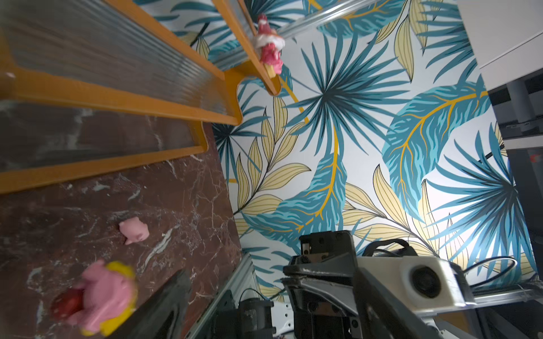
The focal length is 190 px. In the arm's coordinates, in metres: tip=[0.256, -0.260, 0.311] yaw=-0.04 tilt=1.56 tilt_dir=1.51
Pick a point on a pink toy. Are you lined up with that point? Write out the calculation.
Pink toy: at (134, 230)
Going straight down, the gripper lands: left of the image
Offset right in the image ~ 0.062 m
Offset up in the image ~ 0.179 m
Image right, in the arm's axes = (cos(yaw), sin(yaw)) = (cos(-0.04), sin(-0.04)) = (0.999, -0.040)
Image up, in the arm's axes = (-sin(yaw), cos(yaw)) = (0.040, 0.999)
Move = offset right * image right + offset up * image up = 0.062 * (0.999, -0.040) + 0.179 * (0.040, 0.999) = (0.069, 0.176) m
Target = tip + move = (0.256, -0.260) + (0.069, 0.176) = (0.325, -0.084) m
Distance to move = sqrt(0.069**2 + 0.176**2) = 0.189 m
Lined up (within 0.02 m)? 0.189 >= 0.02, so no
